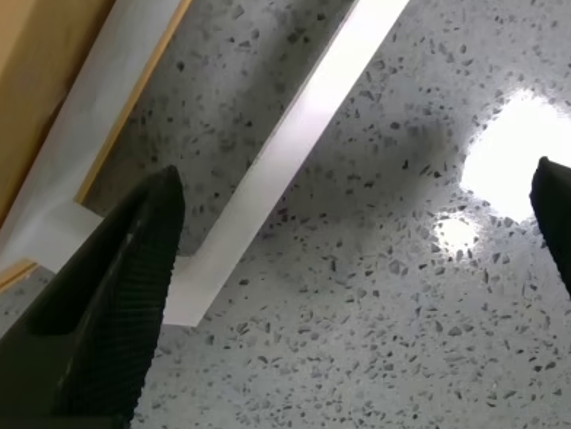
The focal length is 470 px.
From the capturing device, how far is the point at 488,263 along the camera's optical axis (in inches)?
6.76

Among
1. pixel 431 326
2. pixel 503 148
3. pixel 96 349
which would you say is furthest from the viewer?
pixel 431 326

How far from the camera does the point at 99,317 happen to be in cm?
7.8

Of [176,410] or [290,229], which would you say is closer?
[290,229]

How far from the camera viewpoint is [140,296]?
0.311 feet

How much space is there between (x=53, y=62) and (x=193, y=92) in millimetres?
68

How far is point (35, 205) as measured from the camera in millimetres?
124

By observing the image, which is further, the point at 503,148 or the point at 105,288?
the point at 503,148

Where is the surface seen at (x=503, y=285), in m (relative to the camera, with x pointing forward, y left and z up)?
(0.173, -0.083, -0.027)

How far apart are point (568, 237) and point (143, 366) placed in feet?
0.310

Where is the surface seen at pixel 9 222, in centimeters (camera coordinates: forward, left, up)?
(11.9, 6.7, -0.2)

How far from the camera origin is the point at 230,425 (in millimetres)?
200

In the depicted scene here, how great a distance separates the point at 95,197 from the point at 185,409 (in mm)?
94

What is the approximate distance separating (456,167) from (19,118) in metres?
0.132

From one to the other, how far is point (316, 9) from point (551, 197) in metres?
0.095

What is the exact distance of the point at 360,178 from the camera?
16.7 cm

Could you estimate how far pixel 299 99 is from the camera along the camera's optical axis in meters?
0.121

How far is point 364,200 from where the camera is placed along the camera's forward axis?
169 mm

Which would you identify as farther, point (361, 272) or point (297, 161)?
point (361, 272)

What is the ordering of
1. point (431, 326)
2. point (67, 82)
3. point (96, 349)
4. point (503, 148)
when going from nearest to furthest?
point (96, 349) < point (67, 82) < point (503, 148) < point (431, 326)

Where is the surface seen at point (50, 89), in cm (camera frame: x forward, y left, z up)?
(10.3, 5.0, 2.7)

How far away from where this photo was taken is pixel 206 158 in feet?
0.557

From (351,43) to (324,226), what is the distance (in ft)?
0.244
